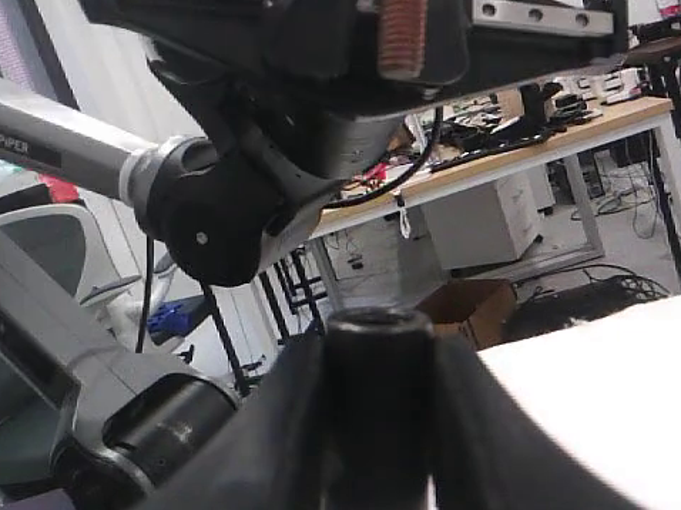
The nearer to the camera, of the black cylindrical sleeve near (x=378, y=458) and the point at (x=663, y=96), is the black cylindrical sleeve near (x=378, y=458).
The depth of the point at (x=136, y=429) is 1.4 ft.
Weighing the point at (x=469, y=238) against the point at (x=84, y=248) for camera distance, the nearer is the point at (x=84, y=248).
